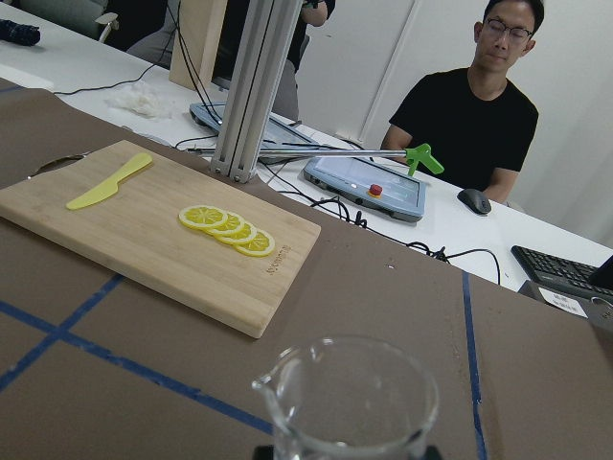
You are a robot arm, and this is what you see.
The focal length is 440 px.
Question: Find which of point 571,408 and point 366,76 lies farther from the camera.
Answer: point 366,76

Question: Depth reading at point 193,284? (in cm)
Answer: 46.2 cm

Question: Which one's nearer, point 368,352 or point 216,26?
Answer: point 368,352

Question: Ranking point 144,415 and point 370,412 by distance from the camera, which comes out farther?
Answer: point 144,415

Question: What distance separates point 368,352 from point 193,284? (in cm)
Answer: 25.7 cm

